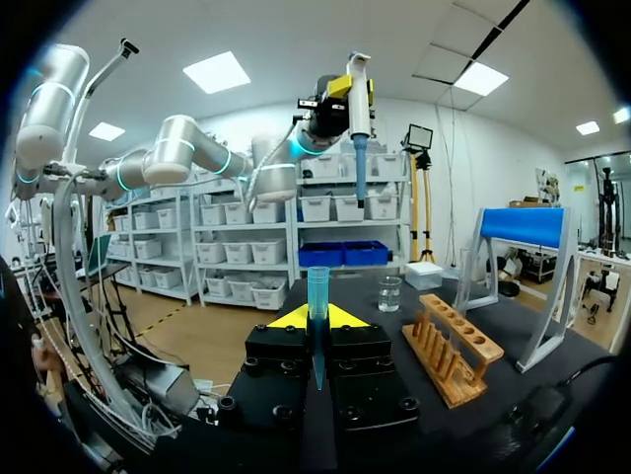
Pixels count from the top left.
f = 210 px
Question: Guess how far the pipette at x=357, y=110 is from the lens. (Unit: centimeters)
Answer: approx. 22.4 centimeters

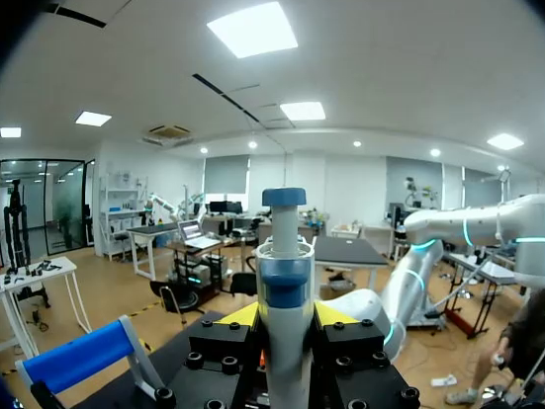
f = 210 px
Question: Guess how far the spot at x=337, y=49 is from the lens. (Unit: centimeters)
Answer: approx. 146.3 centimeters

